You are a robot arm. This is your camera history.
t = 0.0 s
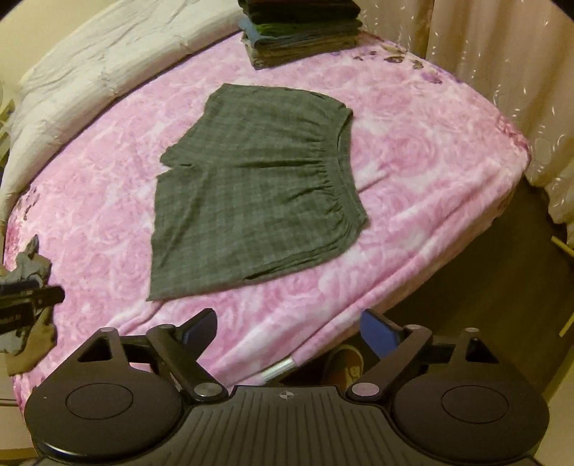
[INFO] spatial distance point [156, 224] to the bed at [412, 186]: 46 cm
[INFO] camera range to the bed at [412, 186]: 39 cm
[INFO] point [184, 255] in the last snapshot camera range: 43 cm
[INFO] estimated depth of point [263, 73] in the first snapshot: 61 cm
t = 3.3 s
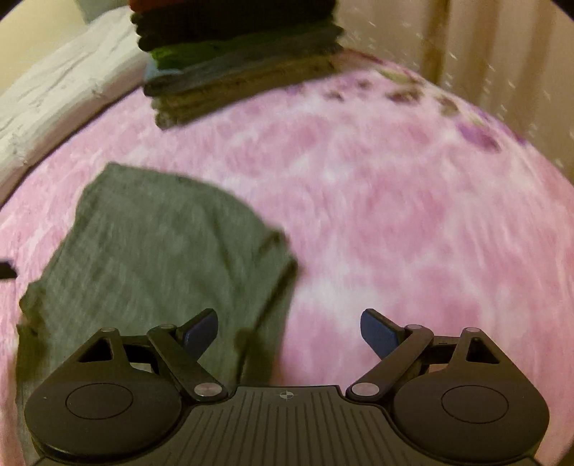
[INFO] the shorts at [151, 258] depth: 25 cm
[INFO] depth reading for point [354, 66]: 36 cm
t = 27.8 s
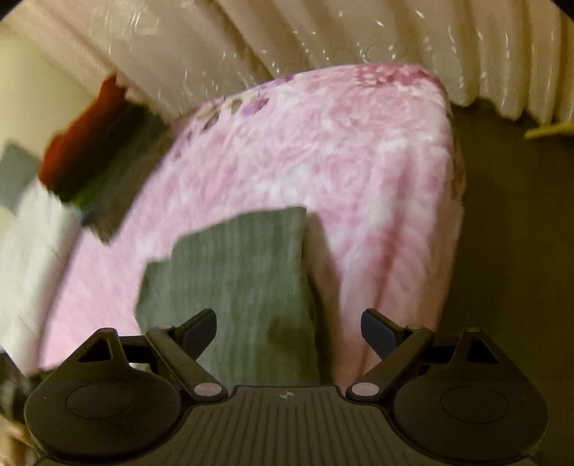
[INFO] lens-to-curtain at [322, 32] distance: 73 cm
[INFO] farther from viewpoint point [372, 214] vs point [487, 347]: point [372, 214]
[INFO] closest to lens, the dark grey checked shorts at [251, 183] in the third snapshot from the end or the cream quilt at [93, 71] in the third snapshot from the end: the dark grey checked shorts
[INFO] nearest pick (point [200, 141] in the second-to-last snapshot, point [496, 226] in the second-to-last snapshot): point [496, 226] in the second-to-last snapshot
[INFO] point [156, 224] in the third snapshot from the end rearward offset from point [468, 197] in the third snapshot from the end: 11 cm
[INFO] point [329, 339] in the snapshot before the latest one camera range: 18 cm
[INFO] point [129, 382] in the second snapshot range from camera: 5 cm
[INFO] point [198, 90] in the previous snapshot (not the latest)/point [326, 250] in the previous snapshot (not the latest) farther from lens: point [198, 90] in the previous snapshot (not the latest)
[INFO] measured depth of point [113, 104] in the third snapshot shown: 41 cm
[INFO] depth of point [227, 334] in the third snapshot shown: 21 cm
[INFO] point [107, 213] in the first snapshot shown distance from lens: 52 cm
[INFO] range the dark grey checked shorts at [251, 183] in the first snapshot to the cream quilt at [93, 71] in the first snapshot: 88 cm
